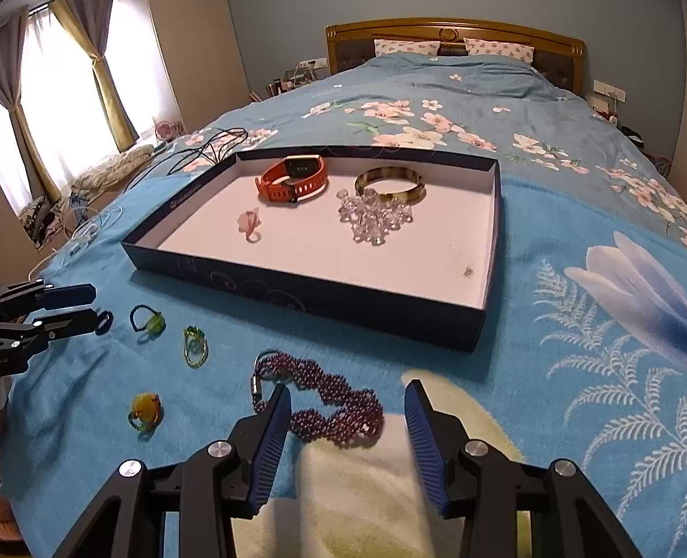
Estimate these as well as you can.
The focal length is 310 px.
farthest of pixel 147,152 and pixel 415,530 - Pixel 147,152
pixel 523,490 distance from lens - 55 mm
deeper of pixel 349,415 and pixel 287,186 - Pixel 287,186
